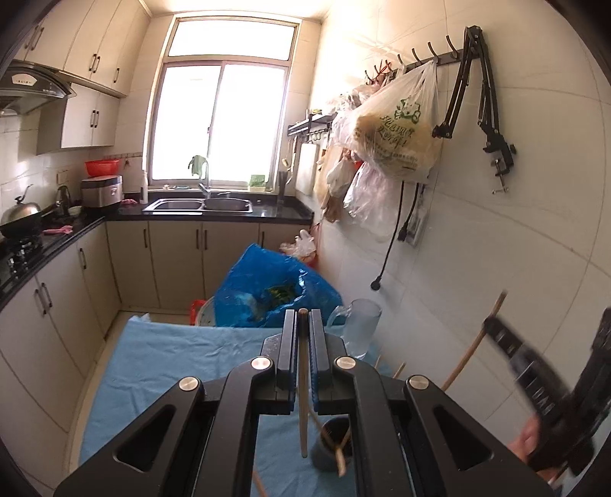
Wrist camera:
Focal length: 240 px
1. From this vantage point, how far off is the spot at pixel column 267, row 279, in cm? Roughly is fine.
88 centimetres.
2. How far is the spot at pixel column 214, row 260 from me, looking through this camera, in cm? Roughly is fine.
146 centimetres.
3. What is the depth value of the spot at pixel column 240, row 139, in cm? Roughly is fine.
175 centimetres.
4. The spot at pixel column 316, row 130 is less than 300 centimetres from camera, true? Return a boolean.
True
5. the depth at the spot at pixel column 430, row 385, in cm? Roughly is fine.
6 centimetres.
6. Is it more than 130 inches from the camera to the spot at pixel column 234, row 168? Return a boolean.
False
